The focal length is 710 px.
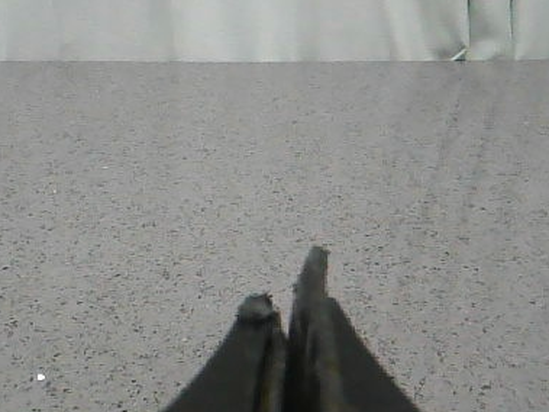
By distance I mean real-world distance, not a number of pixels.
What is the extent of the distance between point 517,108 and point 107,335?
0.482 metres

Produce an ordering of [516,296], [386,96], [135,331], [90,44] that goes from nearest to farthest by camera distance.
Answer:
[135,331] < [516,296] < [386,96] < [90,44]

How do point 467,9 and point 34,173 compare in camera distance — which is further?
point 467,9

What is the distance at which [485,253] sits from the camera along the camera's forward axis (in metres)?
0.459

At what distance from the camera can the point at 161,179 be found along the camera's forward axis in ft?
1.797

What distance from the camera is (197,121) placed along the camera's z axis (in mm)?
655

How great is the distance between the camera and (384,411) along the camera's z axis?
82mm

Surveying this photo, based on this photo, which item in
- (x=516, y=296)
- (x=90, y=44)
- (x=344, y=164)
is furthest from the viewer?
(x=90, y=44)

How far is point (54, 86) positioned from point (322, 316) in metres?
0.674

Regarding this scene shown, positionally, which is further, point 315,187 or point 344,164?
point 344,164

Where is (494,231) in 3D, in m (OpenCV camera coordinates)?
(0.151, 0.017, 0.485)

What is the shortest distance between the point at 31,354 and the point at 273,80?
45.7 centimetres

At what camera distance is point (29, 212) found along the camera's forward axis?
1.642 feet

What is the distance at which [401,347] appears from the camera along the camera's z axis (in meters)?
0.377

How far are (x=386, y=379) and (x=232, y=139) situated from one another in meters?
0.534

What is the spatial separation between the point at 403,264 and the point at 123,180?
22.6 cm

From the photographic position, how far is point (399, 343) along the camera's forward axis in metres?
0.380

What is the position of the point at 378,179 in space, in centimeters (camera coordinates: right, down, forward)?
(8.2, -2.1, 55.3)

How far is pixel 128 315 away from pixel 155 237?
83mm

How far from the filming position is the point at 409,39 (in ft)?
2.703

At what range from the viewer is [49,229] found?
481 mm

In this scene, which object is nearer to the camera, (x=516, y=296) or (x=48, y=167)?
(x=516, y=296)

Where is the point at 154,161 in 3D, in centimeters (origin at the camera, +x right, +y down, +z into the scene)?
(-9.7, -3.6, 57.6)
